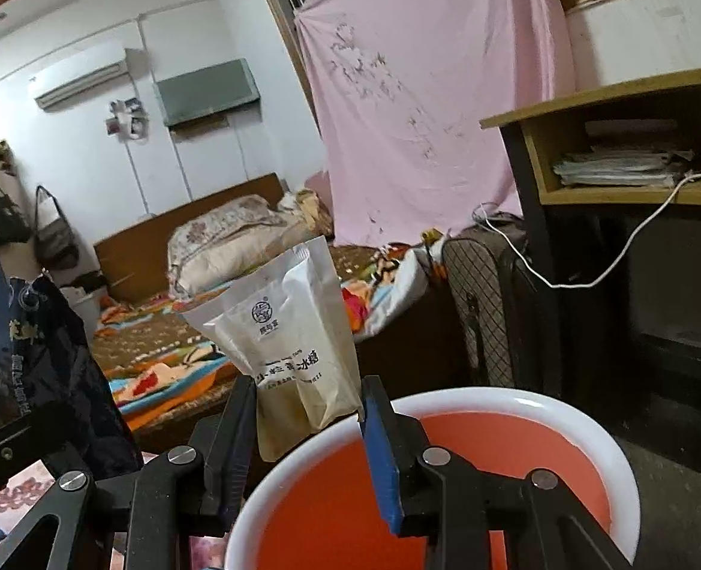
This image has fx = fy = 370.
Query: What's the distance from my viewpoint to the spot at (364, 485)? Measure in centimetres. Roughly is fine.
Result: About 30 centimetres.
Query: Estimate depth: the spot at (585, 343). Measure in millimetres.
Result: About 617 millimetres.
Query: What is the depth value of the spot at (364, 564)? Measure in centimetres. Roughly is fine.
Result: About 27 centimetres.
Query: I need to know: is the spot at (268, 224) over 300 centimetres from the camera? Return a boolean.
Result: False
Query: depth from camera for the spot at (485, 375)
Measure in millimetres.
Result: About 776 millimetres.
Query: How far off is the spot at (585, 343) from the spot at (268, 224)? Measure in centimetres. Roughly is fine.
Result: About 183 centimetres.
